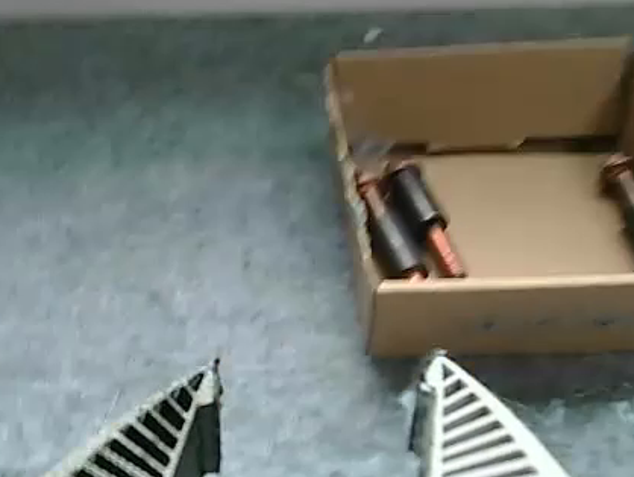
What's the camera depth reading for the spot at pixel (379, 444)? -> Close to 10.4 inches.
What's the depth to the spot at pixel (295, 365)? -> Close to 11.3 inches.
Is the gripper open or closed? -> The gripper is open.
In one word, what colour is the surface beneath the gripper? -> Grey
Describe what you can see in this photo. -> An open cardboard box sits on a grey, mottled surface, to the right of the view. Inside it are a few dark, cylindrical objects with orange or copper-coloured ends, two on the left side and one partly in view at the right. Two ribbed gripper fingers point in from the bottom edge.
